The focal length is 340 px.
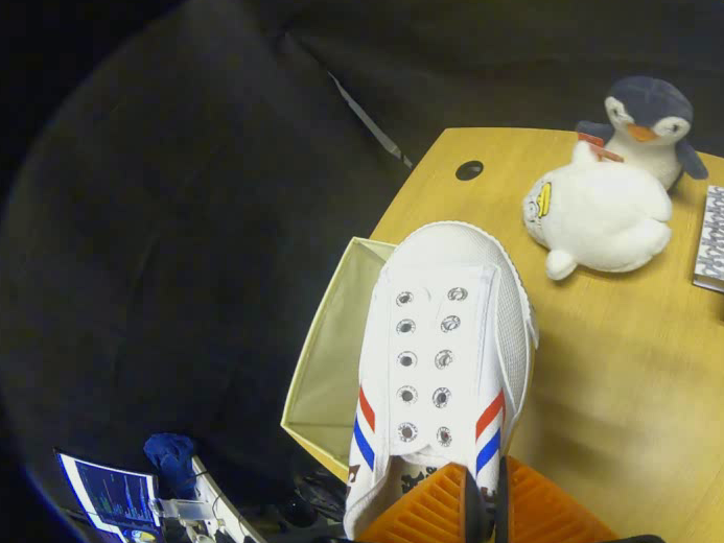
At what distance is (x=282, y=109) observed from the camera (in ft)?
2.641

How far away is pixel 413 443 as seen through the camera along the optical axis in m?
0.123

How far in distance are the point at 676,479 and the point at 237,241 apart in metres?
1.047

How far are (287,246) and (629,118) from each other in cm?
89.9

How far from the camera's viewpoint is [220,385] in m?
0.962

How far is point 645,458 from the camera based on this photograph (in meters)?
0.203

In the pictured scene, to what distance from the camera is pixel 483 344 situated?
13.0 cm

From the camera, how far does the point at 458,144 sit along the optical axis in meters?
0.708

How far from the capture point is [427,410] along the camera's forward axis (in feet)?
0.420

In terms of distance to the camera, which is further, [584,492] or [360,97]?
[360,97]

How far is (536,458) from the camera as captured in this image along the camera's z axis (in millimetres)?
290

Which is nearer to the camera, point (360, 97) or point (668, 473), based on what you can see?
point (668, 473)

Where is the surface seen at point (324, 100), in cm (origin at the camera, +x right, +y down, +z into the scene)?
(-16.3, -56.1, 85.6)

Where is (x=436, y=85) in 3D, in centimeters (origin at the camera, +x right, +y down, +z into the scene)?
(11.4, -48.8, 64.0)

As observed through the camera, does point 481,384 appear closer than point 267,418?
Yes

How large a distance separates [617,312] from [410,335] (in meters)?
0.326

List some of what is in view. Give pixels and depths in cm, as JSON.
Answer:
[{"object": "white shoe", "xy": [441, 354], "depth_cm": 13.7}, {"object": "open beige storage box", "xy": [331, 354], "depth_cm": 40.8}]

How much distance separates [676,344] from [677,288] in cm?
8.5
